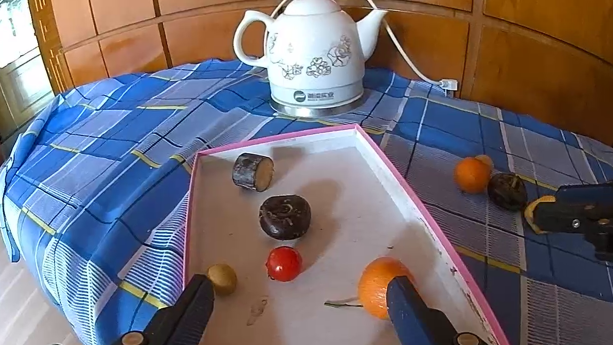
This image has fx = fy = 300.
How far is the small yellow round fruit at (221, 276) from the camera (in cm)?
21.8
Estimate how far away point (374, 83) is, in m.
0.515
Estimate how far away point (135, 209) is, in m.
0.268
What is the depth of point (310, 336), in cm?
18.4
